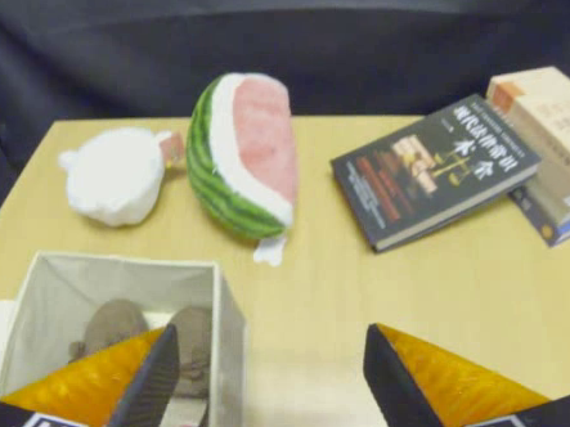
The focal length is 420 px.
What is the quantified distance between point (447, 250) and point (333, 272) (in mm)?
162

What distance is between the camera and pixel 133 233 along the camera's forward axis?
1.911ft

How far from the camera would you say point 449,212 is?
0.509 meters

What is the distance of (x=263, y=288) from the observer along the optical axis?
0.516 metres

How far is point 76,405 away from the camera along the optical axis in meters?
0.092

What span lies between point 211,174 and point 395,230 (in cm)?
24.4

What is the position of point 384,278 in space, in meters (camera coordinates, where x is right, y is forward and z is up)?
(0.126, 0.520, -0.099)

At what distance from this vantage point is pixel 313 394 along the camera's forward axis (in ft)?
1.358

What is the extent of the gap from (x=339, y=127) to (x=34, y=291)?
0.582 m

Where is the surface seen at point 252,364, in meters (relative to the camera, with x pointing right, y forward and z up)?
(-0.036, 0.441, -0.198)

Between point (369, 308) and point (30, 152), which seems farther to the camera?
point (30, 152)

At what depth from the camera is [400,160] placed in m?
0.569

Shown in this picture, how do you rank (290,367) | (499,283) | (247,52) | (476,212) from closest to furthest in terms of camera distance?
(290,367) < (499,283) < (476,212) < (247,52)

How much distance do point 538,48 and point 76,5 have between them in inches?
38.30

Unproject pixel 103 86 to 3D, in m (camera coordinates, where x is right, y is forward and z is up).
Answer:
(-0.402, 0.810, 0.307)

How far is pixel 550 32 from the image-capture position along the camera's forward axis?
65.9 cm

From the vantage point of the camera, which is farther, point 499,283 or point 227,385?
point 499,283

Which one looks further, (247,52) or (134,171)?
(247,52)

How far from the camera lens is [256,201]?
19.49 inches

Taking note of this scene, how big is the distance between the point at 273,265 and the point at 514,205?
1.272ft

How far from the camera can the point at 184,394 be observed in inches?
15.31

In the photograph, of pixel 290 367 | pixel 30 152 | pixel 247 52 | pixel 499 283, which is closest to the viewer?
pixel 290 367

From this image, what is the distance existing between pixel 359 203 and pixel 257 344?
0.813 ft
